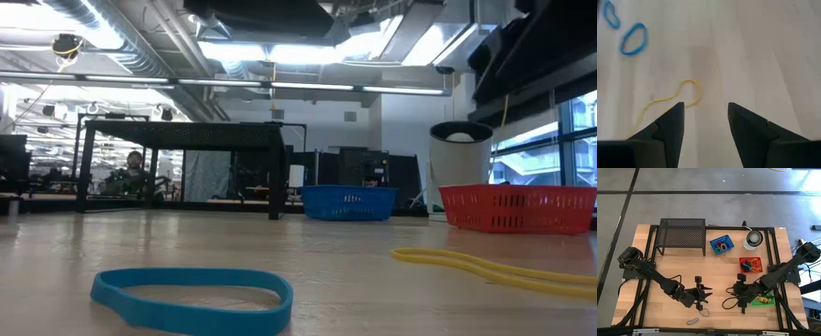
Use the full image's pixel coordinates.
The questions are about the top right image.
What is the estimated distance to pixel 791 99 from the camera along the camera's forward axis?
0.23 m

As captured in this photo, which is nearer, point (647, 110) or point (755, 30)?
point (647, 110)

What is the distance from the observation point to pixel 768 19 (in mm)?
291

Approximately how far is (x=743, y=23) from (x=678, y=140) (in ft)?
0.86

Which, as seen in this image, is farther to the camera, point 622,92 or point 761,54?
point 761,54

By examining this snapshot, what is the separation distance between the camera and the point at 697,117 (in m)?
0.22

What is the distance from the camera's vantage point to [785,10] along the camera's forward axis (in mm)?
300

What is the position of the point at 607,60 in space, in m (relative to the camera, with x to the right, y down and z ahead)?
(-0.181, -0.042, 0.252)

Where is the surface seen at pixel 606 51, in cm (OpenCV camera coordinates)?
(-18.8, -6.1, 26.0)

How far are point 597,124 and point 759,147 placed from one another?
0.24 metres

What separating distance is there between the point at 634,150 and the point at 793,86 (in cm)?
25.3

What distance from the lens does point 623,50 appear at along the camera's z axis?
26.1cm

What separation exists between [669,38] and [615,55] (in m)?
0.10

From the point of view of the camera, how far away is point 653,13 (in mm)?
294

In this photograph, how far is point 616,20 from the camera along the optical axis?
0.29 meters

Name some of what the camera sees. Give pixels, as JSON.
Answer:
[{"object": "yellow rubber band", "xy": [671, 98]}]

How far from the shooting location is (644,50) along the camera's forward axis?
0.857 feet

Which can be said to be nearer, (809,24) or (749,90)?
(749,90)
